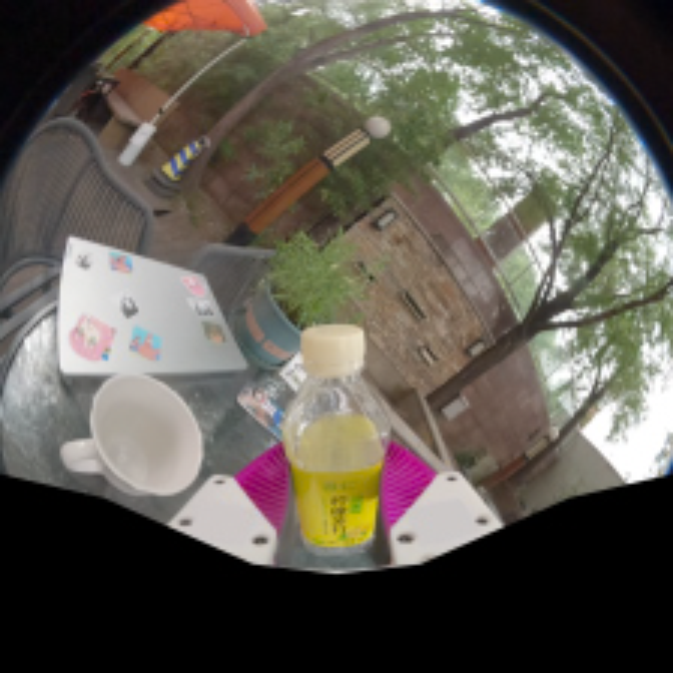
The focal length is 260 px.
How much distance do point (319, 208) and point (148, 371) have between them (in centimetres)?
302.6

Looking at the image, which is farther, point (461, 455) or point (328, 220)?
point (461, 455)

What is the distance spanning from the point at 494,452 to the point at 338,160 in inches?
219.78

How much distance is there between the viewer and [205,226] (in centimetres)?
258.7

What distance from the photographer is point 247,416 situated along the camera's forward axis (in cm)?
37.4

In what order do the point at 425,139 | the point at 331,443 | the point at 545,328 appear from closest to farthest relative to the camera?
1. the point at 331,443
2. the point at 425,139
3. the point at 545,328

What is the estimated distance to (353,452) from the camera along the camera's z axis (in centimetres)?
9.9

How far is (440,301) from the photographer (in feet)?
10.752

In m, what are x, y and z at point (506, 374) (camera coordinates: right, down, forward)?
(2.848, 0.661, 3.752)

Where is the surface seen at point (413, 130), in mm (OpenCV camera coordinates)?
(823, -2245, 2122)

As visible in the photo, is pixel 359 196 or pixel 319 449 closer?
pixel 319 449

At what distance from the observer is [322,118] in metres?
2.391

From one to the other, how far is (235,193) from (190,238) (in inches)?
45.53

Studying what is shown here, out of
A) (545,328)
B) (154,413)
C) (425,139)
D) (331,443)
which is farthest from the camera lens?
(545,328)

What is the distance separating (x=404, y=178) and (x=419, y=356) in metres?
2.310

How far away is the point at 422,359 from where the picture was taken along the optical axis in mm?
3543

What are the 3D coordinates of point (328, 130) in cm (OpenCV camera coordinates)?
(-11.1, -247.8, 245.5)

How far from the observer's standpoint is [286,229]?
9.730ft

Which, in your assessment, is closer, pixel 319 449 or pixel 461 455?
pixel 319 449

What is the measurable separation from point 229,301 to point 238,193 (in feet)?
8.406

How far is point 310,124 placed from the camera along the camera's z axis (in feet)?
7.968

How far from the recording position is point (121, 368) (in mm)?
209

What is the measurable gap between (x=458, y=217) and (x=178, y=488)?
3.788m
